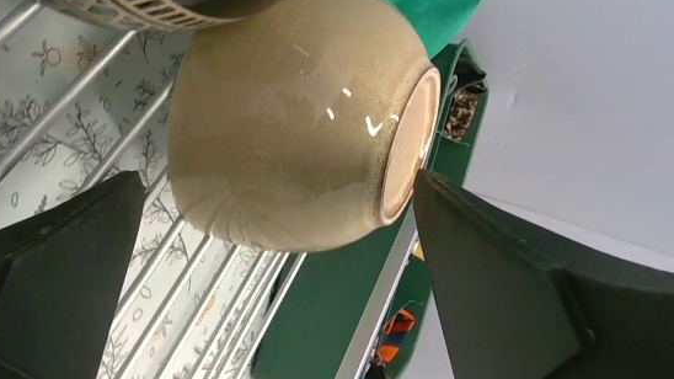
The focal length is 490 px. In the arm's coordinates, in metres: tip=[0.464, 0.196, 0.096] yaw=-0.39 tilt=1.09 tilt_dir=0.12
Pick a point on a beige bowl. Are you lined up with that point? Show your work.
Beige bowl: at (306, 103)
Where the gripper would land, going straight down: (276, 180)
Error right in the picture: about 0.005 m
Error up in the picture: about 0.026 m
Picture right, in the arm's axes = (cos(yaw), sin(yaw)) = (cos(-0.39), sin(-0.39)) = (0.925, -0.380)
Picture up, in the arm's axes = (-sin(yaw), cos(yaw)) = (0.380, 0.925)
Move = error right * picture right + error up * picture up = 0.005 * (0.925, -0.380) + 0.026 * (0.380, 0.925) = (0.015, 0.022) m
Goal = tip + move = (0.464, 0.196) + (0.015, 0.022) = (0.479, 0.218) m
Distance to move = sqrt(0.015^2 + 0.022^2) = 0.027 m
Lined up (within 0.02 m)? 0.027 >= 0.02, so no
